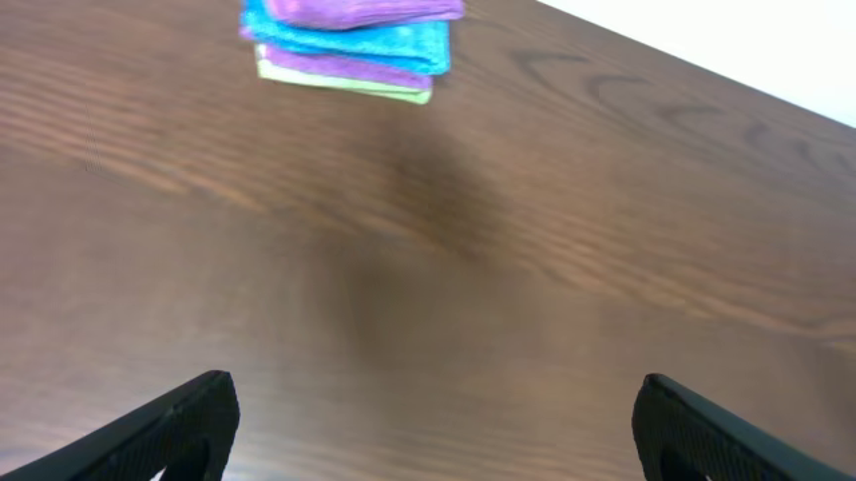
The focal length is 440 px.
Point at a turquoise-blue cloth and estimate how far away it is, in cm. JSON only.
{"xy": [408, 47], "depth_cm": 34.8}
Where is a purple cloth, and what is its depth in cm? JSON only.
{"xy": [325, 64], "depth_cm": 36.3}
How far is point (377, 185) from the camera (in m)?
0.375
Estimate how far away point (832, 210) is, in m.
0.556
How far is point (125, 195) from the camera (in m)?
0.312
